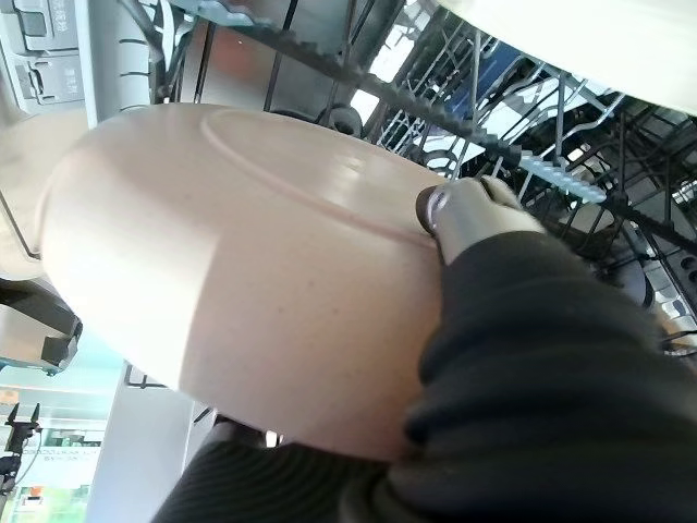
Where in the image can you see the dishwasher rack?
(545, 173)

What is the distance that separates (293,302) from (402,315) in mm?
24

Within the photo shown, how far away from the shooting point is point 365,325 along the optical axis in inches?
2.81

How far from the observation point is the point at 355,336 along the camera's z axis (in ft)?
0.23

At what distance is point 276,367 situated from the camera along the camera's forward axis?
72 millimetres

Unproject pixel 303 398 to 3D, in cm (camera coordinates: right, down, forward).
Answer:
(-0.8, 2.8, 7.1)

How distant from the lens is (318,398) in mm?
71

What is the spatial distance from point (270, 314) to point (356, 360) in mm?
21

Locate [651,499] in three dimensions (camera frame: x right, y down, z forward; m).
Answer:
(0.034, 0.026, 0.037)

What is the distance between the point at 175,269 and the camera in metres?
0.07

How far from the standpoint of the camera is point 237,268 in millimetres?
74

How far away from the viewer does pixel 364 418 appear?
0.07 metres

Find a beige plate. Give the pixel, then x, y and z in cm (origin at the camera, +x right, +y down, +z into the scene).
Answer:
[239, 294], at (-2.2, 0.6, 7.3)

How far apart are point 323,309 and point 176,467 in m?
2.13

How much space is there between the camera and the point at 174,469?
1727 millimetres

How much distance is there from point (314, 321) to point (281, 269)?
1.4 cm
